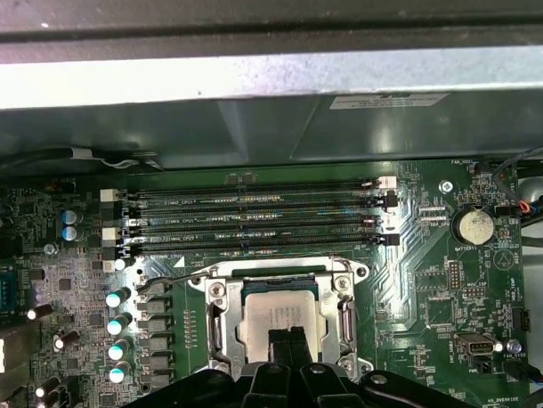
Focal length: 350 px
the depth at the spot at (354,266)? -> 7.9 in
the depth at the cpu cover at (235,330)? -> 7.6 in
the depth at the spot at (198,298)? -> 7.8 in
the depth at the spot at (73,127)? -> 4.7 in
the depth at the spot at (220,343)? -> 7.6 in
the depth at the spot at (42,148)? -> 5.6 in
